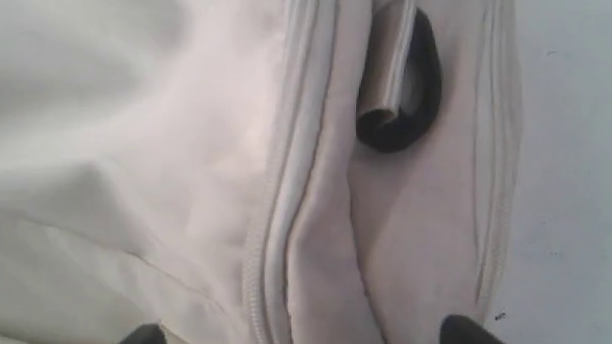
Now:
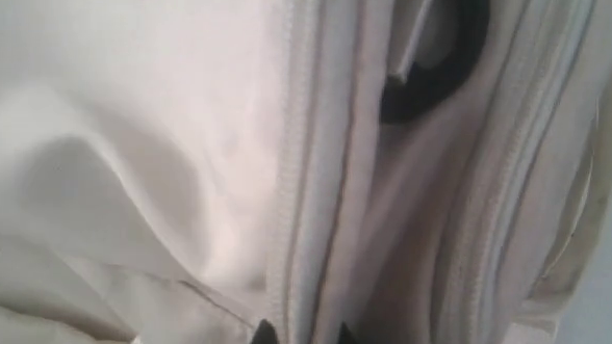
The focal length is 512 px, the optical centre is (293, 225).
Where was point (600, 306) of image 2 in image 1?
out of view
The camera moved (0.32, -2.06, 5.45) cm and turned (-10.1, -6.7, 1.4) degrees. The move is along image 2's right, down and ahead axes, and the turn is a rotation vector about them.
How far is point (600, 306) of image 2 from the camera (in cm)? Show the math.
Same point in image 1: out of view, so can't triangulate
Depth by eye ≈ 25.8 cm
